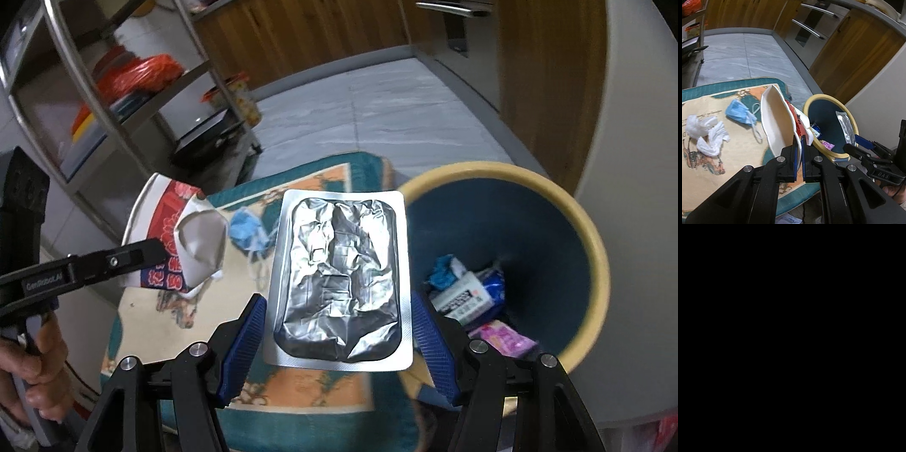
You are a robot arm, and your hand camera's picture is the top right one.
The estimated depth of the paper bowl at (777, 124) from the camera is 12.7 centimeters.
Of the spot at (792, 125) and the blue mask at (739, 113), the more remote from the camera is the blue mask at (739, 113).
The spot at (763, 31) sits 117.2 centimeters from the camera.
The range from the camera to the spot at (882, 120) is 32.1 centimeters.
